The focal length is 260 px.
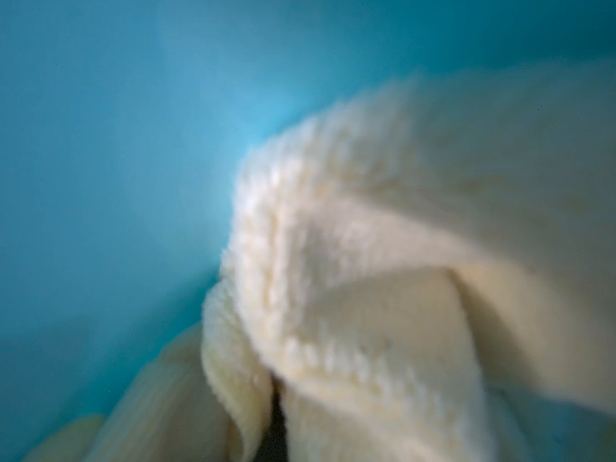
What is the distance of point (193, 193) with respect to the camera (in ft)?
0.227

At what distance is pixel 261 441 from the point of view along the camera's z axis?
6.9 centimetres

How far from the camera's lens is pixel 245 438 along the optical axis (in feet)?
0.220

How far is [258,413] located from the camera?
6.8 centimetres

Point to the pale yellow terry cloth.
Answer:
[375,260]
